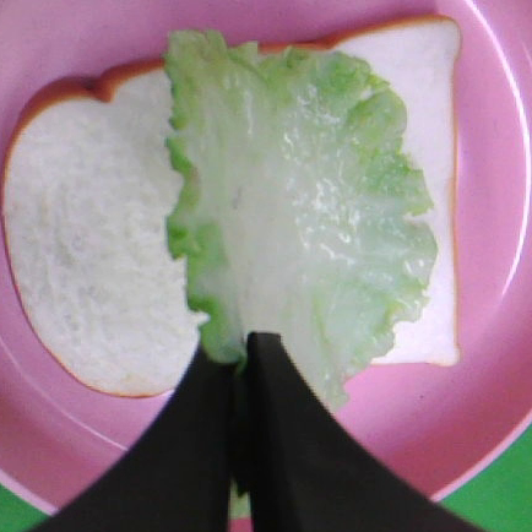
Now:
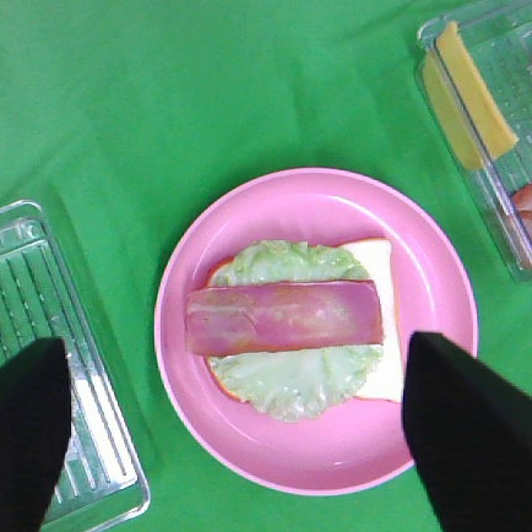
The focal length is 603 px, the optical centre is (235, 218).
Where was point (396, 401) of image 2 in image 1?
[444, 361]
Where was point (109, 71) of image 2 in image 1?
out of view
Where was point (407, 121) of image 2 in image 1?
out of view
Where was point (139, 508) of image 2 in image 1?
out of view
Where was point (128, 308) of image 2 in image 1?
out of view
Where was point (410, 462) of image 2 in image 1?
[466, 472]
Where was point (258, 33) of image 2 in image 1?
out of view
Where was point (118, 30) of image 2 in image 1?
out of view
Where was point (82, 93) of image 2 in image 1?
out of view
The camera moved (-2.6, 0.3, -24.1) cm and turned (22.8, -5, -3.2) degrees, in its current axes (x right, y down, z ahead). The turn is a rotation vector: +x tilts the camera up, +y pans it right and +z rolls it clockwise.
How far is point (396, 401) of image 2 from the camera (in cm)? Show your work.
Same point in image 1: (444, 361)
Lens distortion: small
Without the rotation = (444, 361) rotated by (-22.8, 5, 3.2) degrees = (540, 689)
Shift in y = 689 - 401 = 288 px
Pixels from centre = 689 - 218 = 471 px
Depth = (focal length * move down - pixels from centre * move ahead) / shift = (603 * 0.3 - 471 * (-24.1)) / 288 = (180.9 - (-11351.1)) / 288 = 11532 / 288 = 40.0 cm
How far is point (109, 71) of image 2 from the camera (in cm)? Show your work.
Same point in image 1: out of view, so can't triangulate
Depth by eye ~ 43.8 cm
